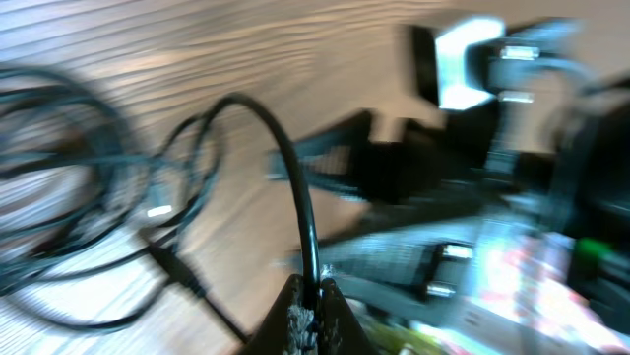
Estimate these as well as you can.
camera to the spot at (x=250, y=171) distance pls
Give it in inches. 13.6 in
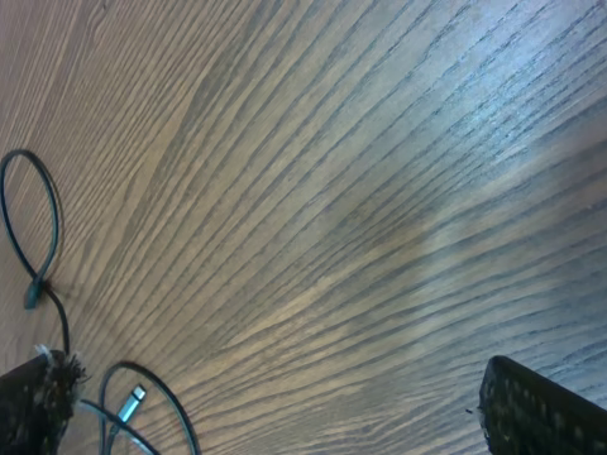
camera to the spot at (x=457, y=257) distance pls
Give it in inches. 6.6 in
